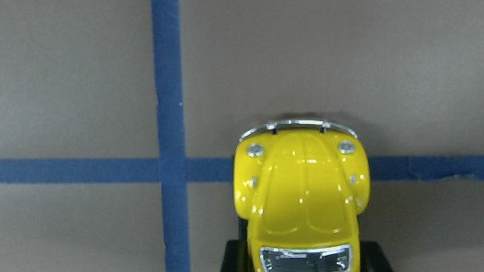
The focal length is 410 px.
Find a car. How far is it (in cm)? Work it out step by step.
Pixel: (301, 177)
Endpoints: (247, 224), (357, 224)
Apparent span = 357 - 247 = 110 px
Physical span ~ 3.6 cm
Distance from the camera = focal length * physical span / apparent span = 410 * 3.6 / 110 = 13.4 cm
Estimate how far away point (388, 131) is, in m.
0.165
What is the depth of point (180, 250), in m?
0.172
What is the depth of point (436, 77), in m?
0.162
